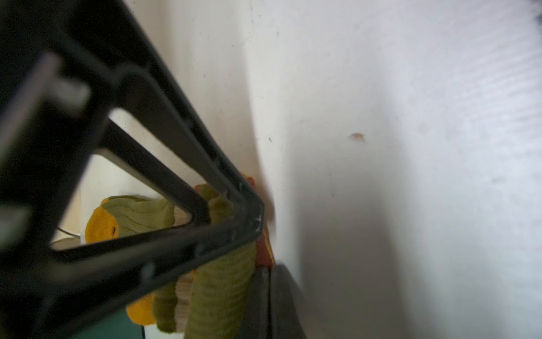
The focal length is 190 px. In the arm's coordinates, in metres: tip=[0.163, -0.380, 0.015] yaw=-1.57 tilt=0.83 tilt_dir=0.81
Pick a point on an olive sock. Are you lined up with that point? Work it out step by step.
Olive sock: at (223, 287)
Spot straight below the gripper: (269, 278)
Gap right in the picture ≈ -0.004 m
Gap up in the picture ≈ 0.004 m
Picture right, in the arm's axes = (cos(yaw), sin(yaw)) = (cos(-1.57), sin(-1.57)) = (0.001, -1.000)
Picture up, in the arm's axes = (-sin(yaw), cos(yaw)) = (1.000, 0.001)
Move = gap right × picture right + gap up × picture up = -0.004 × (0.001, -1.000) + 0.004 × (1.000, 0.001) = (0.004, 0.004) m
Target = tip + move = (0.163, -0.380) + (0.004, 0.004) = (0.167, -0.376) m
Distance to move = √(0.004² + 0.004²) = 0.006 m
Lined up (within 0.02 m)? 0.006 < 0.02, so yes
